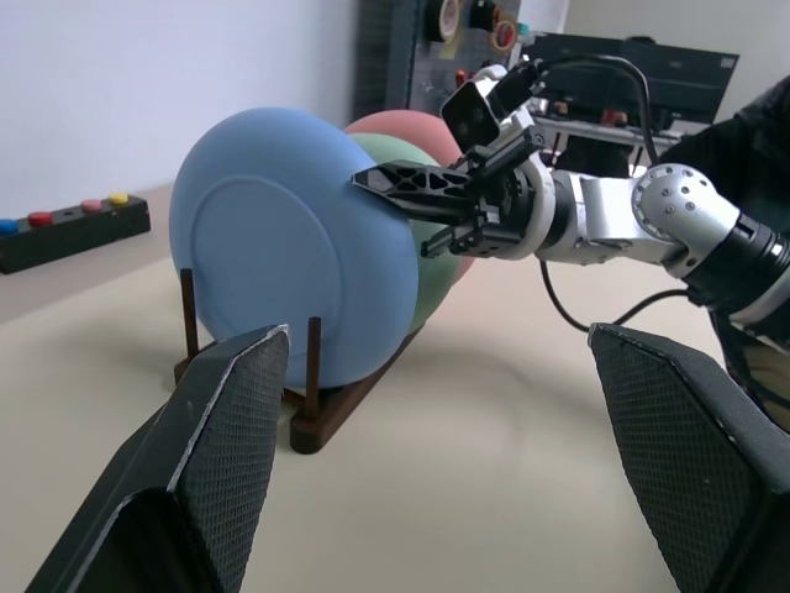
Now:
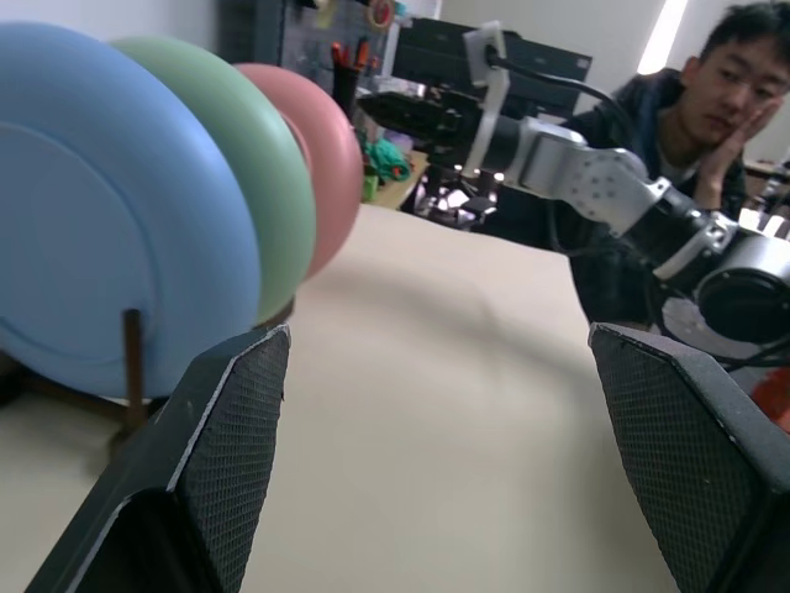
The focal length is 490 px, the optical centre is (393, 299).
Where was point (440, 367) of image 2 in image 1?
[564, 380]
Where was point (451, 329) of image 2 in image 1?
[575, 345]
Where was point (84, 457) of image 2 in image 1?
hidden
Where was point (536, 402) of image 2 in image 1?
hidden
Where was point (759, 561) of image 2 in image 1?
on the gripper
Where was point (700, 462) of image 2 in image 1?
on the gripper
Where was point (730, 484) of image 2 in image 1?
on the gripper
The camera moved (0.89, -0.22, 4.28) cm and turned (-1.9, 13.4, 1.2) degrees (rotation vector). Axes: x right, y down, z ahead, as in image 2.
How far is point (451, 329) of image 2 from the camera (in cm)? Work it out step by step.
Same point in image 1: (575, 345)
Lens distortion: small
Without the rotation = (575, 345) rotated by (1.9, -13.4, -1.2) degrees = (453, 324)
Parallax in y = 324 − 329 = -5 px, too small to triangulate
Depth by eye ≈ 45.6 cm
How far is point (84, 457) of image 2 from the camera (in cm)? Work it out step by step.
Same point in image 1: hidden, so can't triangulate
Depth by eye ≈ 26.0 cm
